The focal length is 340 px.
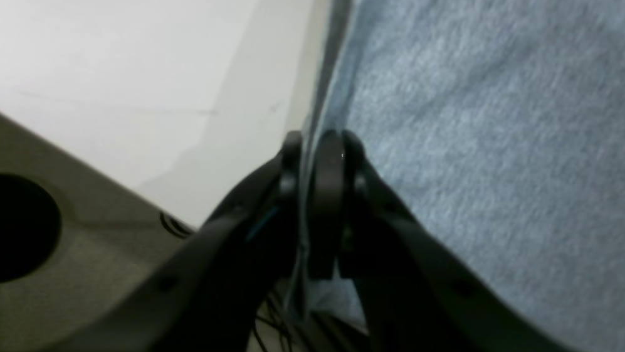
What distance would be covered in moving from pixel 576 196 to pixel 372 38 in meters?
0.14

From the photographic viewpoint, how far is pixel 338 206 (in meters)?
0.09

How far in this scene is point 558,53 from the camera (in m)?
0.16

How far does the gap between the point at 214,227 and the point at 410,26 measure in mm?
110

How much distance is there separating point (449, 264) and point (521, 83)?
12.5cm

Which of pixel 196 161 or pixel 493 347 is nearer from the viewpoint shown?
pixel 493 347

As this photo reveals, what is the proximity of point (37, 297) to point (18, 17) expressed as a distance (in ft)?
2.53

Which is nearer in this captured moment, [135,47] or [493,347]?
[493,347]

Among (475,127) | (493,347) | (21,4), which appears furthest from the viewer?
(475,127)

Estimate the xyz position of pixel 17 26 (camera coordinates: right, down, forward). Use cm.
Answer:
(-9.3, -4.7, 10.8)

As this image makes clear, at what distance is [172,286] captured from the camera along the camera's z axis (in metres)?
0.06

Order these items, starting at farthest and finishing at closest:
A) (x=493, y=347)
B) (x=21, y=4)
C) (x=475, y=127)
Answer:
(x=475, y=127), (x=21, y=4), (x=493, y=347)

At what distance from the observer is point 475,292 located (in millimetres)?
60

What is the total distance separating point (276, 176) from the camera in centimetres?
9.6

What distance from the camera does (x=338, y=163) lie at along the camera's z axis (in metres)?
0.10

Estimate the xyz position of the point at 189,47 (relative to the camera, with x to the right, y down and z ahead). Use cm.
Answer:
(-4.4, -4.6, 12.1)

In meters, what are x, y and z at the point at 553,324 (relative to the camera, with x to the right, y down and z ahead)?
(0.129, 0.079, 0.177)

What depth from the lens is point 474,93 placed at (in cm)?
14.7

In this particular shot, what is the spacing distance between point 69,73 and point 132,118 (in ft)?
0.08

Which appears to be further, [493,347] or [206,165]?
[206,165]

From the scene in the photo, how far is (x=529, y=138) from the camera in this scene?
157 mm

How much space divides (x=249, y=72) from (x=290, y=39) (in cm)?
2.1

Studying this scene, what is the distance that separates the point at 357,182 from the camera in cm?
9.5
